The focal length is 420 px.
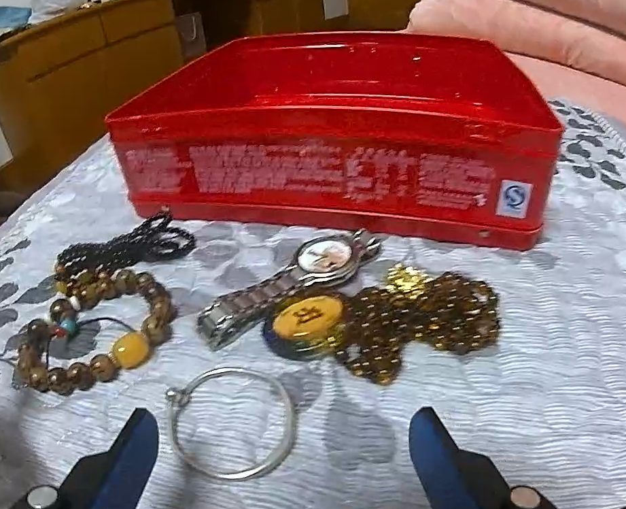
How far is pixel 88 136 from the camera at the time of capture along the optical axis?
1.447 meters

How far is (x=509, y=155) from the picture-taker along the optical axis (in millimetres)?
171

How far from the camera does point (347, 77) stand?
379 millimetres

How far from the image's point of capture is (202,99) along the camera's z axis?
323 millimetres

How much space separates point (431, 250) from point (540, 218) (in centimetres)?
6.0

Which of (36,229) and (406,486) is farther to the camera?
(36,229)

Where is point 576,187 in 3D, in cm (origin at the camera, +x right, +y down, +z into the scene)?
(18.3, -5.2, 24.7)

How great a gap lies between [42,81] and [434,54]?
1450mm

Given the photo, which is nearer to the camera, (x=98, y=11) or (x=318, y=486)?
(x=318, y=486)

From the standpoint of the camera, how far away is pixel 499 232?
0.195 metres

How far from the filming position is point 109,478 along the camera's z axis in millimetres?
69

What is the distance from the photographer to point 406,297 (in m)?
0.167

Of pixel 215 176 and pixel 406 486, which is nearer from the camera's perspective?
pixel 406 486

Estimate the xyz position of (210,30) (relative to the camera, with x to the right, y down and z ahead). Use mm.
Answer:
(-530, -1244, 2014)

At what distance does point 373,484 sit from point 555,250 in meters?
0.157

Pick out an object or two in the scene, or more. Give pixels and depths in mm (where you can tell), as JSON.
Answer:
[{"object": "golden bead necklace", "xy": [425, 320]}, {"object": "red box", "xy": [337, 156], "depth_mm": 194}, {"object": "yellow pendant", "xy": [306, 322], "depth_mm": 162}, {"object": "brown bead bracelet", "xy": [129, 351]}, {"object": "steel watch", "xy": [282, 286], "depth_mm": 182}, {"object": "silver bangle", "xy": [234, 474]}]

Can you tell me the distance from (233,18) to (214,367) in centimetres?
241.9

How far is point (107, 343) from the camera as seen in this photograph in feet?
0.554
